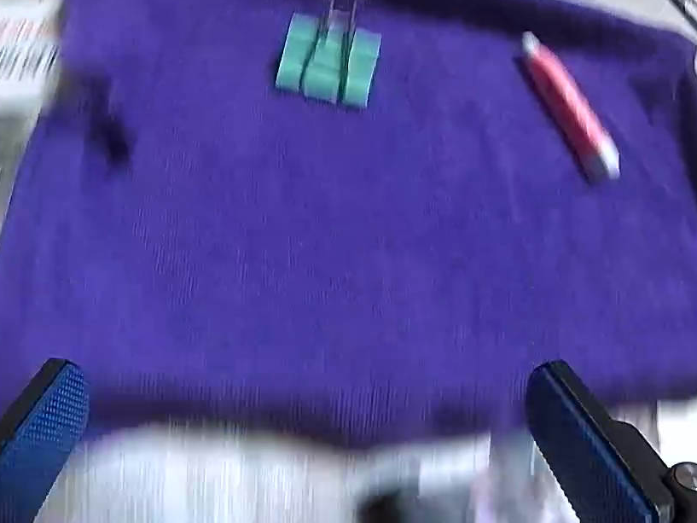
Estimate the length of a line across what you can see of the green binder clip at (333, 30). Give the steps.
True span ≈ 3.9 cm
Endpoints: (291, 20), (379, 41)
Span in the image = √((379 − 291)² + (41 − 20)²) = 90 px
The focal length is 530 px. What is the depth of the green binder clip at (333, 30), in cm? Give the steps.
Distance = focal length × true span / span in the image = 530 × 3.9 / 90 = 23.0 cm
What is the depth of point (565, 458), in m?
0.085
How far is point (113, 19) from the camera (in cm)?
19.1
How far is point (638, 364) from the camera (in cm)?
14.9
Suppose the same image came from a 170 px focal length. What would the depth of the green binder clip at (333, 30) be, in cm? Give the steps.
Distance = focal length × true span / span in the image = 170 × 3.9 / 90 = 7.4 cm
